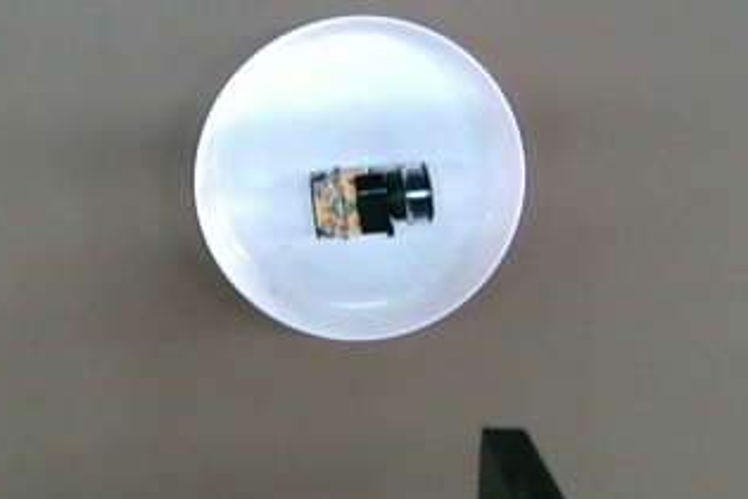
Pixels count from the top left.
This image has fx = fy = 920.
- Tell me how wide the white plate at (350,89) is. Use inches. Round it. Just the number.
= 7
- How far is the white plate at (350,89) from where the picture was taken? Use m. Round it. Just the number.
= 0.52
